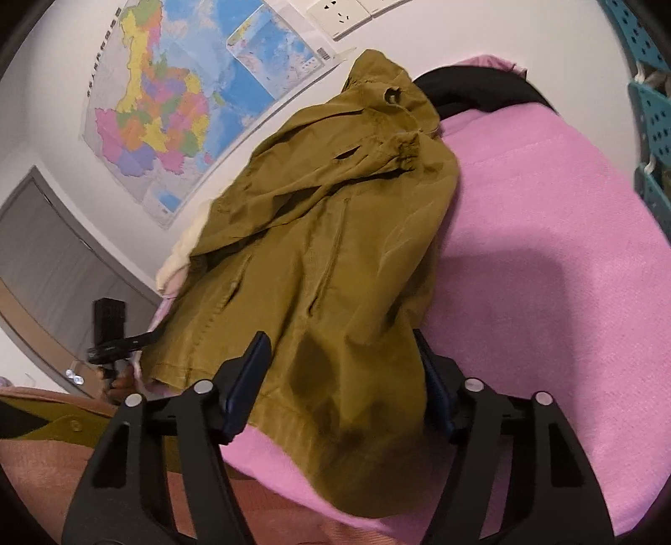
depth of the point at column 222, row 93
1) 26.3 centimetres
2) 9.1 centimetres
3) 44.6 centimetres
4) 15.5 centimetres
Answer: 3
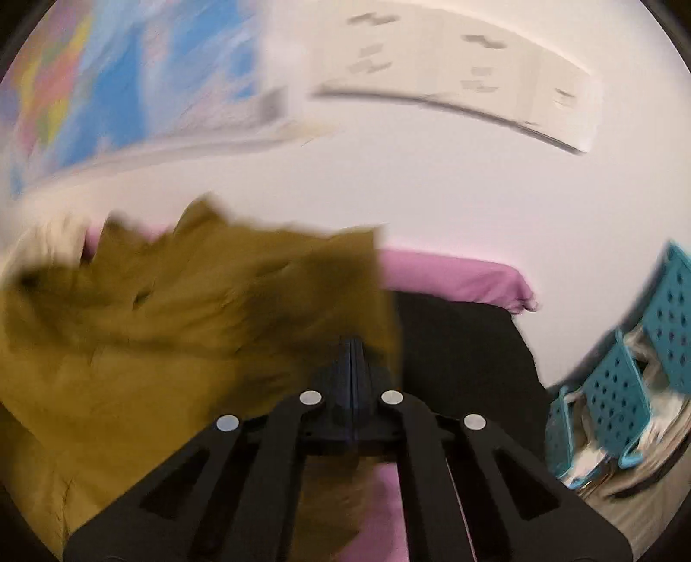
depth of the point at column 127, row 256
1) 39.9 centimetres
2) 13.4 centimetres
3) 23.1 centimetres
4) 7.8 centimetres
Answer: 3
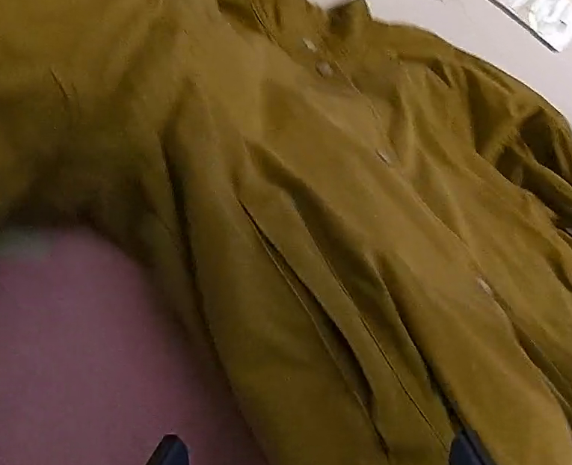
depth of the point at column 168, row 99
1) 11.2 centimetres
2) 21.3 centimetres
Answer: 2
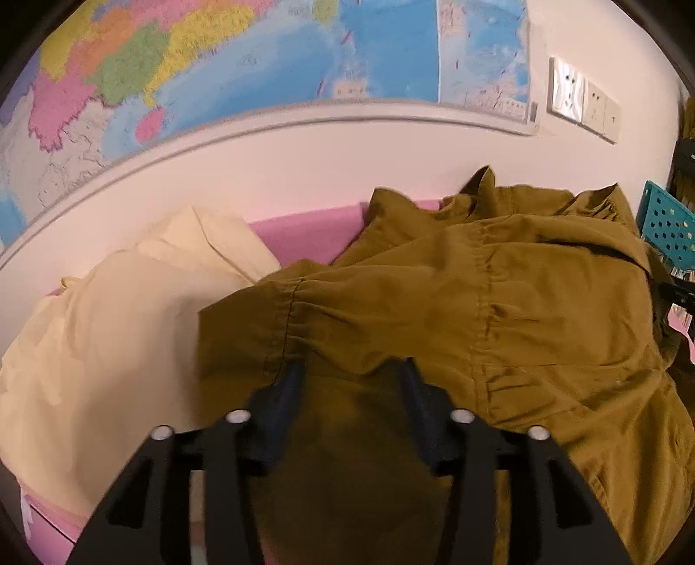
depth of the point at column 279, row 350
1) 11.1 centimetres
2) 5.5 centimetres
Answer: 1
